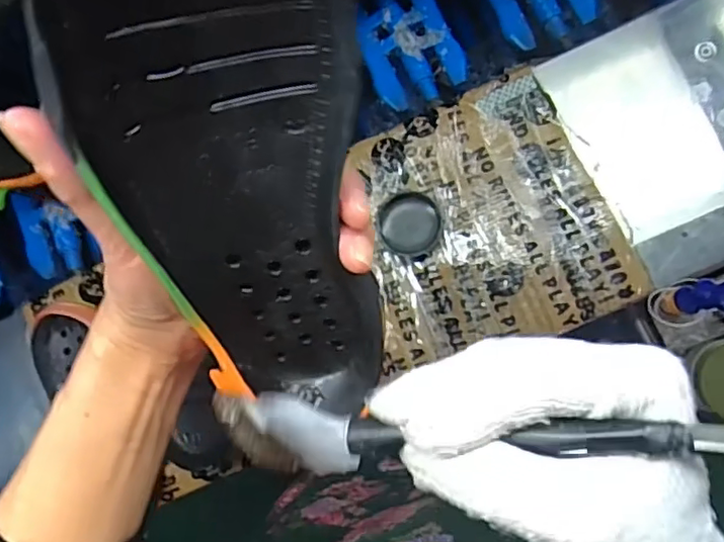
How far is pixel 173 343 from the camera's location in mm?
271

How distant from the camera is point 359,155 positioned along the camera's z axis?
57.7 centimetres

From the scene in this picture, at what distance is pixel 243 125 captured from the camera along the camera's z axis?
0.208 m

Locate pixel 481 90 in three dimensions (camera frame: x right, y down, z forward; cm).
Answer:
(11.4, -17.2, 57.0)

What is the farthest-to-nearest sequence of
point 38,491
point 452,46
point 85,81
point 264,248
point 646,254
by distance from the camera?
point 452,46
point 646,254
point 38,491
point 264,248
point 85,81

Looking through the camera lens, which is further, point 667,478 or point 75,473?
point 75,473

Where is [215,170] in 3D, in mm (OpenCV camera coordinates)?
(-52, -36, 217)

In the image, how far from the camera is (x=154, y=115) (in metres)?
0.200

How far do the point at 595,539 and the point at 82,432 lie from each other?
0.208 meters

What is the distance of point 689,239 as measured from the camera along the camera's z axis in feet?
1.747

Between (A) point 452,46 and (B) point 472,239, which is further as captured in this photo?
(A) point 452,46

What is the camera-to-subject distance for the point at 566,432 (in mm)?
200

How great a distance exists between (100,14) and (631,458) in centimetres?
21.4

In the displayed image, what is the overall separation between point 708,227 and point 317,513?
0.431m

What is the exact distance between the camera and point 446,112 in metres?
0.575

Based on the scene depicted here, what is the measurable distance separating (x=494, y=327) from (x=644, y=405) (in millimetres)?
356

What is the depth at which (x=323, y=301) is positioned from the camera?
0.260 m

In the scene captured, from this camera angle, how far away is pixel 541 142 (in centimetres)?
56.2

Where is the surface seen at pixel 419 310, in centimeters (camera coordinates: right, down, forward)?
(5.4, 3.8, 56.5)

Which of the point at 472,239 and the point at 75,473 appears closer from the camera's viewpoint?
the point at 75,473

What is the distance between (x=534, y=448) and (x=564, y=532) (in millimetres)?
28

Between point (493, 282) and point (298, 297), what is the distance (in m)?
0.334

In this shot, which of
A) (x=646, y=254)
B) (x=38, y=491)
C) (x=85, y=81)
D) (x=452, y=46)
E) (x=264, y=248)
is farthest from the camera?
(x=452, y=46)
